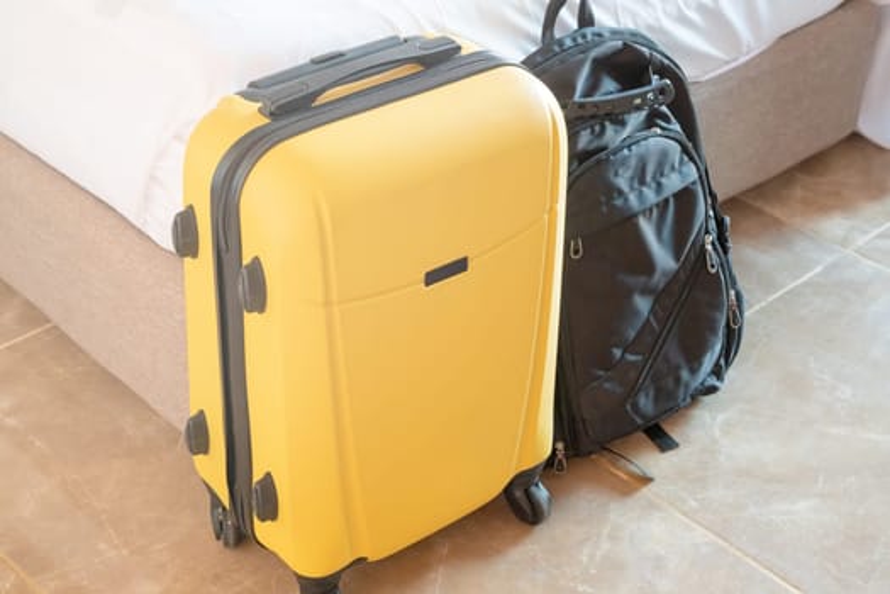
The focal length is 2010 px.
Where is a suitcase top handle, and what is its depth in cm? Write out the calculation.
Position in the image: (344, 72)
Endpoints: (244, 97), (453, 39)
Apparent size = sqrt((453 - 244)**2 + (97 - 39)**2) = 217 px
Physical size ~ 22.5 cm
Distance from the camera = focal length * physical size / apparent size = 2010 * 22.5 / 217 = 208.4 cm
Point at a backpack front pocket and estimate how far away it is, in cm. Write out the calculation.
Position in the image: (639, 285)
Endpoints: (629, 431), (646, 133)
Apparent size = sqrt((646 - 629)**2 + (431 - 133)**2) = 298 px
Physical size ~ 36.2 cm
Distance from the camera = focal length * physical size / apparent size = 2010 * 36.2 / 298 = 244.2 cm
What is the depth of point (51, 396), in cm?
261.6
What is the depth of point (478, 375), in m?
2.213
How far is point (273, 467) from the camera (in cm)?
214.5
